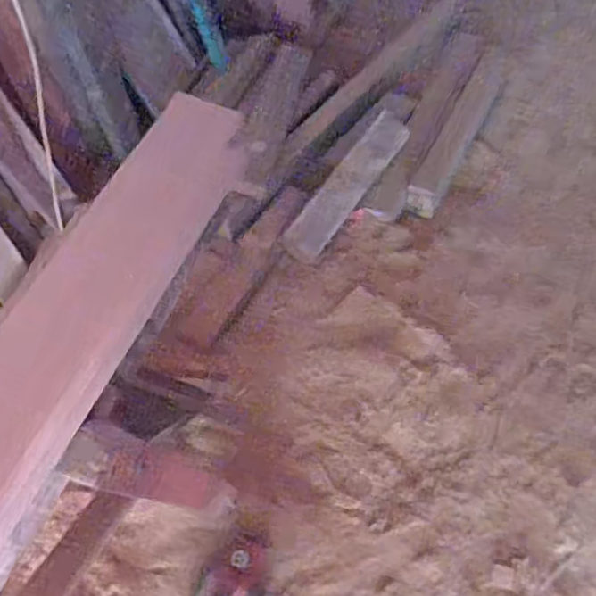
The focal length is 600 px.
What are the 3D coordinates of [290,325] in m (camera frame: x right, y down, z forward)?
(-0.019, 0.067, 1.470)

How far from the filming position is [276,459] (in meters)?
1.350

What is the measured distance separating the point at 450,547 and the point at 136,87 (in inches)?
54.21

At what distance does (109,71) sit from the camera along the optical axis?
1533 millimetres

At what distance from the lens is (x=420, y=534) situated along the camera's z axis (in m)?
1.262

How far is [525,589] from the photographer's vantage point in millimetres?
1207

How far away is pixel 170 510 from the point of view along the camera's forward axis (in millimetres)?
1270

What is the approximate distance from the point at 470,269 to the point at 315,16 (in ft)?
3.048

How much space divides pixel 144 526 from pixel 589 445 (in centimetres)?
99.2

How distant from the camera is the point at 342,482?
4.368 feet

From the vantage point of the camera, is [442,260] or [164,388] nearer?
[164,388]

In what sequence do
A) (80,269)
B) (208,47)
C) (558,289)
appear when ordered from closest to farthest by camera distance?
(80,269)
(558,289)
(208,47)

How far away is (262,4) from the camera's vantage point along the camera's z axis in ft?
5.765

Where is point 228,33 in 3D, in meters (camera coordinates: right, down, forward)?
(-0.199, -0.760, 1.724)

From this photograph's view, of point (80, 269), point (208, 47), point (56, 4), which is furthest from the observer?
point (208, 47)

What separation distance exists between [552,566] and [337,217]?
0.933 metres

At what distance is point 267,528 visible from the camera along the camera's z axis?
129.0 cm

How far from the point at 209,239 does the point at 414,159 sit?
572 millimetres

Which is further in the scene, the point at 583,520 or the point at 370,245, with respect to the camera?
the point at 370,245

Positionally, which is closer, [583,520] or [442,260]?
[583,520]

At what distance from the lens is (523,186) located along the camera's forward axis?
1759 mm

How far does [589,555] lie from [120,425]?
1.010m

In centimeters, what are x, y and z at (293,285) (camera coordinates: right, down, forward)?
(-1.0, -3.3, 151.8)
